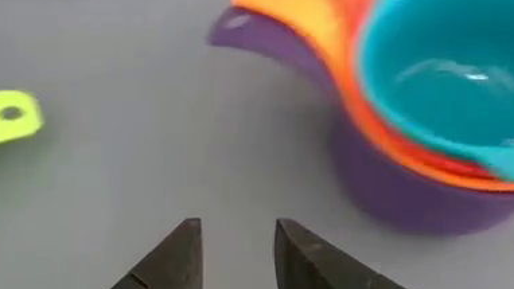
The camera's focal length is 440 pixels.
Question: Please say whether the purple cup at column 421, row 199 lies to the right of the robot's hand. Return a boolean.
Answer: true

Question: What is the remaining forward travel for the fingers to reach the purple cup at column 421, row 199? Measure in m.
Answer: 0.036 m

